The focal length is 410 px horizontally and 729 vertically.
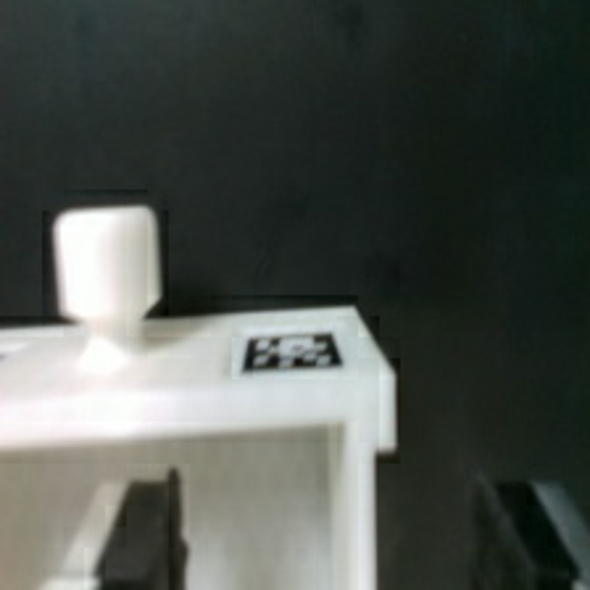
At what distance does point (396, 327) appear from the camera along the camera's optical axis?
0.120 m

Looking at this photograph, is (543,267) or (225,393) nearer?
(225,393)

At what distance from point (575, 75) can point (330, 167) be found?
0.068 meters

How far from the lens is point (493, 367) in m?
0.122

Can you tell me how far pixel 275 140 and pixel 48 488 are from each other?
0.086 m

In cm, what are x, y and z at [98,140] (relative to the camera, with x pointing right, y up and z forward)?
(-5.3, 2.2, 11.1)

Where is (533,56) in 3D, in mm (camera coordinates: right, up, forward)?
(63, 35, 112)

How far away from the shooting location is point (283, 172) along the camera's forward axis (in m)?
0.114

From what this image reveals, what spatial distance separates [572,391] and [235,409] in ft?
0.343

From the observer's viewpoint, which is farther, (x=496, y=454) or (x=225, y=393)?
(x=496, y=454)

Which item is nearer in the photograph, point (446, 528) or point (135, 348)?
point (135, 348)

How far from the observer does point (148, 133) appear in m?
0.111

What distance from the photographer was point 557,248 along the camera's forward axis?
11.9cm

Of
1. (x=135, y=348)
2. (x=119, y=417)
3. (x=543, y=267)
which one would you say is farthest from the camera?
(x=543, y=267)

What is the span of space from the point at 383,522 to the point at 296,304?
4.7 cm

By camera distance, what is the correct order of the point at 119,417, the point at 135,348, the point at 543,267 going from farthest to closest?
1. the point at 543,267
2. the point at 135,348
3. the point at 119,417

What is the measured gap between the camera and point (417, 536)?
5.01 inches

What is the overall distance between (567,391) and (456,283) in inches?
1.55

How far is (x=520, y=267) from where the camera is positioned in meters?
0.119

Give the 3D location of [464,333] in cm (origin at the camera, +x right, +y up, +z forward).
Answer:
(4.8, -0.7, 12.1)

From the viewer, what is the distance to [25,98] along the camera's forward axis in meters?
0.109

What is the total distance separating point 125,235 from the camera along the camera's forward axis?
0.290 ft
